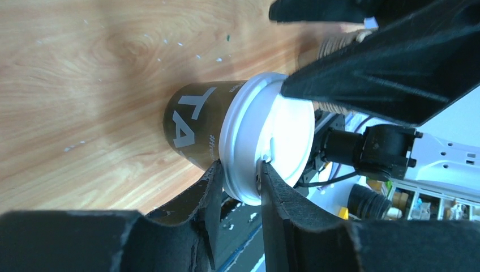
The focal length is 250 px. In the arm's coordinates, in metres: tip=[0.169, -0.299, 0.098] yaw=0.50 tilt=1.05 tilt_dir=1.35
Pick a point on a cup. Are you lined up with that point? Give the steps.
Cup: at (232, 122)
Spot straight below the gripper: (195, 154)
Offset right in the picture ≈ -0.010 m (as if seen from straight overhead; perspective puts the point's pixel right of the landing spot)
Offset up in the picture ≈ 0.028 m
Picture right, in the arm's axes = (cos(yaw), sin(yaw)) = (cos(0.50), sin(0.50)) = (0.878, 0.479)
Picture up, in the arm's axes = (-sin(yaw), cos(yaw)) = (-0.479, 0.878)
Move = offset right × picture right + offset up × picture up = -0.010 × (0.878, 0.479) + 0.028 × (-0.479, 0.878) = (-0.022, 0.020) m
Goal = tip + move = (0.169, -0.299) + (-0.022, 0.020) = (0.147, -0.279) m
Distance to move = √((-0.022)² + 0.020²) = 0.030 m
Lined up (within 0.02 m)? 0.030 ≥ 0.02, so no
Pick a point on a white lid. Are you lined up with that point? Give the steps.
White lid: at (270, 130)
Spot straight below the gripper: (195, 154)
Offset right in the picture ≈ 0.008 m
Offset up in the picture ≈ 0.024 m
Picture right, in the arm's axes = (cos(yaw), sin(yaw)) = (cos(0.50), sin(0.50)) = (0.878, 0.479)
Picture up, in the arm's axes = (-sin(yaw), cos(yaw)) = (-0.479, 0.878)
Move = offset right × picture right + offset up × picture up = 0.008 × (0.878, 0.479) + 0.024 × (-0.479, 0.878) = (-0.004, 0.025) m
Goal = tip + move = (0.169, -0.299) + (-0.004, 0.025) = (0.165, -0.274) m
Distance to move = √((-0.004)² + 0.025²) = 0.025 m
Lined up (within 0.02 m)? 0.025 ≥ 0.02, so no
